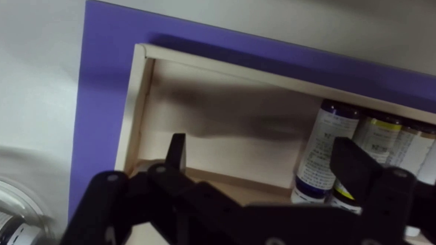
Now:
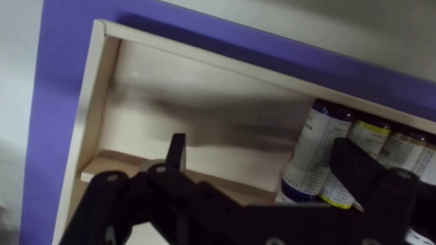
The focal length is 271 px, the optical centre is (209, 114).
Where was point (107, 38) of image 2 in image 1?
[147, 59]
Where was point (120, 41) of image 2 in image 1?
[154, 60]
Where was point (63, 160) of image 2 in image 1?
hidden
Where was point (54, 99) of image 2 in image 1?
[95, 115]
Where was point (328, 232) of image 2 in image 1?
on the gripper
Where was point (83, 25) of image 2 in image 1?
[120, 47]
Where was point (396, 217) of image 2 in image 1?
on the gripper
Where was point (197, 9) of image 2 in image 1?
[223, 26]
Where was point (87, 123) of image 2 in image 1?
[130, 137]
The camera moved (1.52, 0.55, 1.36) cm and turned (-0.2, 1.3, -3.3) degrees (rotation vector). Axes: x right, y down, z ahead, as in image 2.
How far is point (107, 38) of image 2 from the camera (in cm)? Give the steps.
Same point in image 1: (147, 59)
Lens distortion: small
Corrected for the turn = (147, 59) rotated by (0.2, -1.3, 3.3) degrees = (144, 54)
Parallax in x = 144 - 107 = 37 px
Pixels from centre = 144 - 209 = -65 px
Depth = (focal length * move right - pixels from centre * move ahead) / parallax = (271 * 1.52 - (-65) * 1.36) / 37 = (411.92 - (-88.4)) / 37 = 500.32 / 37 = 13.5 cm
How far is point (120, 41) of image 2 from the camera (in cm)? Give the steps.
Same point in image 1: (154, 60)
Lens distortion: small
Corrected for the turn = (154, 60) rotated by (0.2, -1.3, 3.3) degrees = (151, 55)
Parallax in x = 151 - 120 = 31 px
Pixels from centre = 151 - 209 = -58 px
Depth = (focal length * move right - pixels from centre * move ahead) / parallax = (271 * 1.52 - (-58) * 1.36) / 31 = (411.92 - (-78.88)) / 31 = 490.8 / 31 = 15.8 cm
